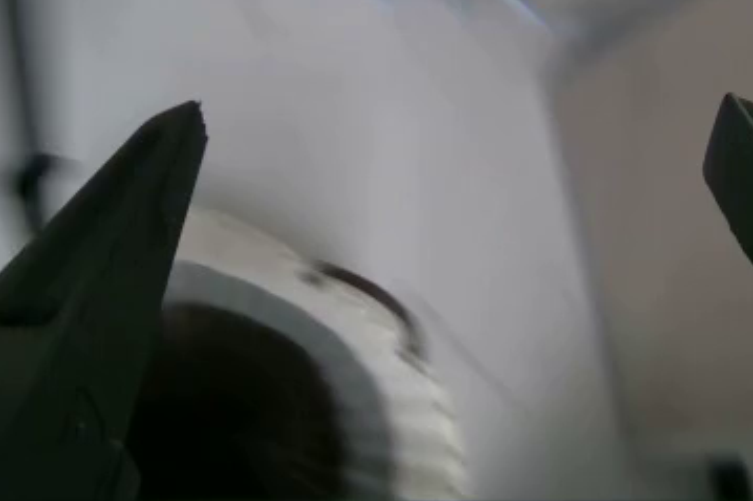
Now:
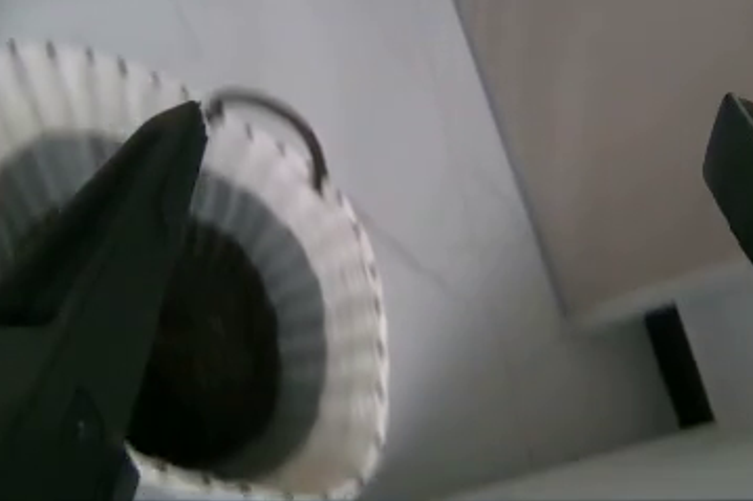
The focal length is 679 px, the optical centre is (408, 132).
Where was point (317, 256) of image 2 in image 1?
[394, 405]
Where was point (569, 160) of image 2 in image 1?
[647, 278]
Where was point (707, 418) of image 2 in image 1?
out of view
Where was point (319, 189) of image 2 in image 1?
[407, 356]
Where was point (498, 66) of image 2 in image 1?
[583, 163]
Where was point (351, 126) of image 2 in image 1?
[429, 217]
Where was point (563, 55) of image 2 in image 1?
[653, 170]
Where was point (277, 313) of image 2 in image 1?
[345, 437]
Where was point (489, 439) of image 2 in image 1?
out of view
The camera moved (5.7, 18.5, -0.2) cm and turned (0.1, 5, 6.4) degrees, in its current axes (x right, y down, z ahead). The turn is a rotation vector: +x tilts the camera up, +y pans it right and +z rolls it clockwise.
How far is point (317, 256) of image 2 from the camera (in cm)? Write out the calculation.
Same point in image 1: (394, 405)
Lens distortion: small
With the camera's turn undone = (394, 405) rotated by (-0.1, -5, -6.4) degrees = (365, 411)
Disparity in y = 411 - 256 = 155 px
Pixels from centre = 411 - 132 = 279 px
Depth = (focal length * move down - pixels from centre * move ahead) / disparity = (679 * 18.5 - 279 * (-0.2)) / 155 = (12561.5 - (-55.8)) / 155 = 12617.3 / 155 = 81.4 cm
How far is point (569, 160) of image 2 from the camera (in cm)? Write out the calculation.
Same point in image 1: (647, 278)
Lens distortion: small
With the camera's turn undone = (647, 278) rotated by (-0.1, -5, -6.4) degrees = (597, 252)
Disparity in y = 252 - 160 = 92 px
Pixels from centre = 252 - 132 = 120 px
Depth = (focal length * move down - pixels from centre * move ahead) / disparity = (679 * 18.5 - 120 * (-0.2)) / 92 = (12561.5 - (-24)) / 92 = 12585.5 / 92 = 136.8 cm
